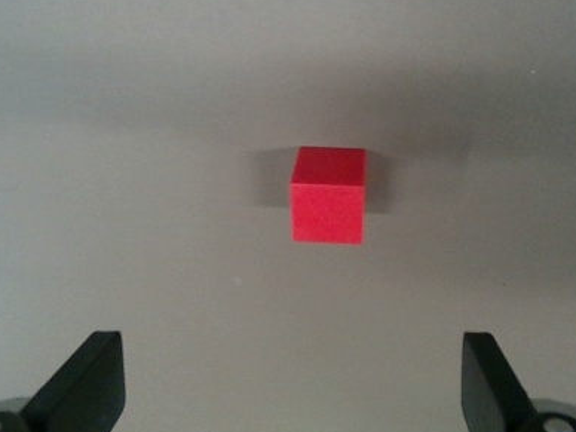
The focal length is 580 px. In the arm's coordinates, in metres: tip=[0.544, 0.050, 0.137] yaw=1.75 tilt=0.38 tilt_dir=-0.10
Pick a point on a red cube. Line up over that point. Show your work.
Red cube: at (327, 189)
Spot straight below the gripper: (332, 185)
Error right in the image ≈ -0.002 m
Error up in the image ≈ -0.002 m
Image right, in the arm's axes = (cos(yaw), sin(yaw)) = (cos(1.75), sin(1.75)) = (-0.178, 0.984)
Image up, in the arm's axes = (-sin(yaw), cos(yaw)) = (-0.984, -0.178)
Move = error right * image right + error up * image up = -0.002 * (-0.178, 0.984) + (-0.002) * (-0.984, -0.178) = (0.002, -0.002) m
Target = tip + move = (0.544, 0.050) + (0.002, -0.002) = (0.546, 0.048) m
Length of the move = sqrt(0.002^2 + (-0.002)^2) = 0.003 m
Already lined up (within 0.02 m)? 0.003 < 0.02, so yes
